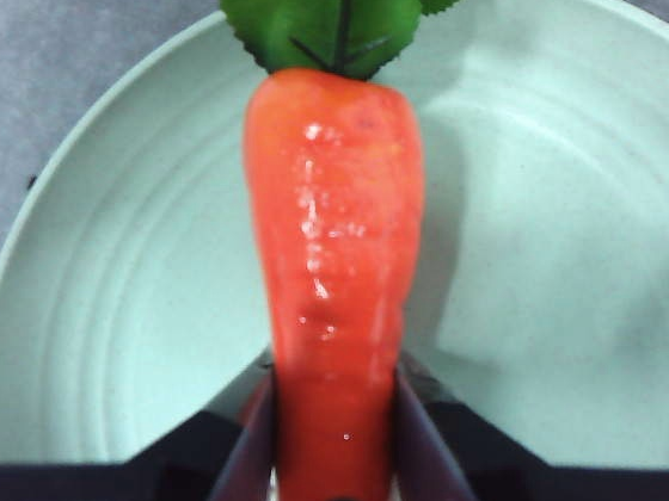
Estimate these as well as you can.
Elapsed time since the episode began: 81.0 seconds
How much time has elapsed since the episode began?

81.0 seconds have elapsed since the episode began.

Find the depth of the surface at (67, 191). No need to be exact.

15 cm

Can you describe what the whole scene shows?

A shiny orange-red toy carrot with green leaves is seen close up over a pale green plate. Dark gripper fingers reach in from the bottom edge around its lower end. A grey surface shows in the corners behind the plate.

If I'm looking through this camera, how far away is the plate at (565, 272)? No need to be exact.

14 cm

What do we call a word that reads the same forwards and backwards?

A palindrome

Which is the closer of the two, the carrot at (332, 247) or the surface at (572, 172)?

The carrot at (332, 247)

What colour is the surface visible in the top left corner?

The surface in the top left corner is grey.

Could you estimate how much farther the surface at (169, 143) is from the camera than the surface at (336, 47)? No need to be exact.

5 cm

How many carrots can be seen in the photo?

There is one carrot in the photo.

